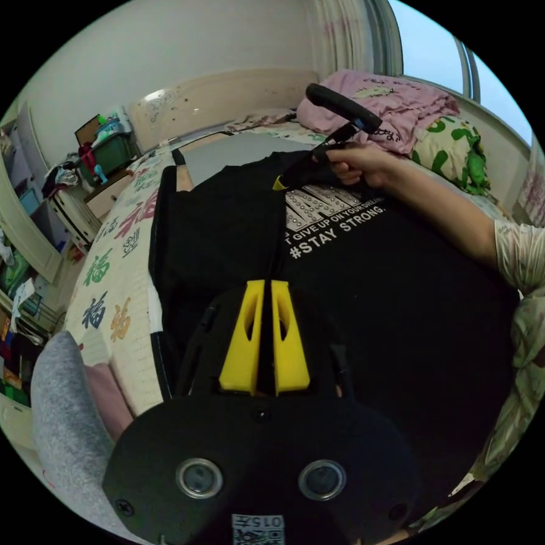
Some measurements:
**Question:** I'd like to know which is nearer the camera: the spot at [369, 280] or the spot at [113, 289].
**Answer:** spot at [369, 280]

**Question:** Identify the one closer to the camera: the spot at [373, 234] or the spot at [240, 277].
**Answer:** spot at [240, 277]

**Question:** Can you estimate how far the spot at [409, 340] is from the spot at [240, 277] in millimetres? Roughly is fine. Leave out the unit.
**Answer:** 227

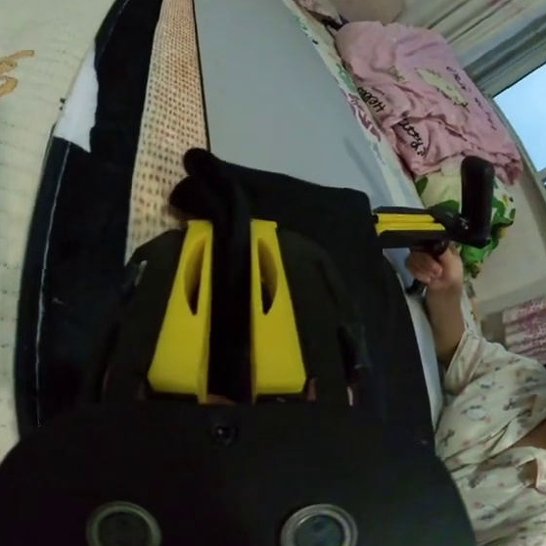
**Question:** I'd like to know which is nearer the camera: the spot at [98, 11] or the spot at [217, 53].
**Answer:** spot at [98, 11]

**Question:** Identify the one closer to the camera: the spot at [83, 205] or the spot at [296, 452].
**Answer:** spot at [296, 452]

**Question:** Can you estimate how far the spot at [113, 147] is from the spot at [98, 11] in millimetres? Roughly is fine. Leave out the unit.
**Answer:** 196

